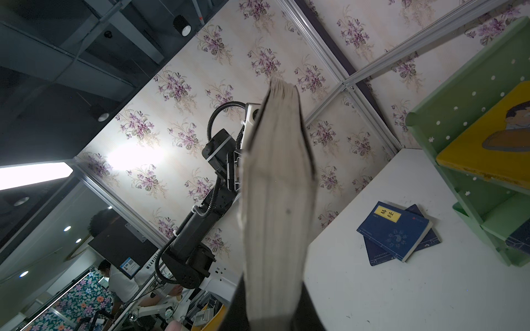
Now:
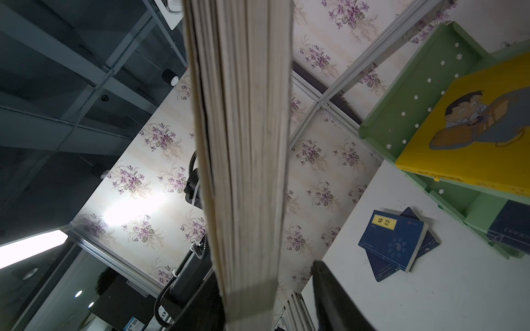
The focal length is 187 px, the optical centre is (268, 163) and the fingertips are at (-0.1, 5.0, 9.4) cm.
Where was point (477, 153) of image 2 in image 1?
out of view
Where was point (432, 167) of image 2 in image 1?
[484, 166]
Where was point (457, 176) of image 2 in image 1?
[514, 179]
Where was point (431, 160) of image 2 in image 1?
[483, 160]
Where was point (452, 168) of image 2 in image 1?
[509, 170]
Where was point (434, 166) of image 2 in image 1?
[487, 166]
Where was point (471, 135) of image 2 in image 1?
out of view
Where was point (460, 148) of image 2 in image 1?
[521, 152]
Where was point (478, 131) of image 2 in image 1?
out of view
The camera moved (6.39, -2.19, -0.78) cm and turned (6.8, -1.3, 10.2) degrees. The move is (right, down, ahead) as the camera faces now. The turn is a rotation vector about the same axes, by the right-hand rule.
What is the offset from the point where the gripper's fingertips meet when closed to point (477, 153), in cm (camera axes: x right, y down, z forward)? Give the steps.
In image 1: out of view, so can't triangulate
Depth ≈ 18.7 cm
Right of the camera = (x − centre x) × depth / focal length = (477 − 268) × 18.7 / 187 = 20.9 cm
Down from the camera = (y − centre y) × depth / focal length = (153 − 163) × 18.7 / 187 = -1.0 cm
Offset = (right, down, depth) − fingertips = (20.9, -1.0, 18.7) − (-0.1, 5.0, 9.4) = (21.0, -6.0, 9.3) cm
Between the fingers? no
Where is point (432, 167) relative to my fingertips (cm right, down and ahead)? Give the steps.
In image 1: (484, 166)
Lens distortion: small
Without the rotation = (484, 166) rotated by (-6.8, 1.3, -10.2) degrees = (492, 149)
Disparity in x = 492 − 432 = 60 px
Pixels from centre = 492 − 268 = 224 px
Depth = (focal length × move right − pixels from centre × move ahead) / disparity = (187 × 6.39 − 224 × (-0.78)) / 60 = (1194.93 − (-174.72)) / 60 = 1369.65 / 60 = 22.8 cm
Right of the camera = (x − centre x) × depth / focal length = (432 − 268) × 22.8 / 187 = 20.0 cm
Down from the camera = (y − centre y) × depth / focal length = (167 − 163) × 22.8 / 187 = 0.5 cm
Offset = (right, down, depth) − fingertips = (20.0, 0.5, 22.8) − (-0.1, 5.0, 9.4) = (20.1, -4.5, 13.4) cm
Between the fingers? no
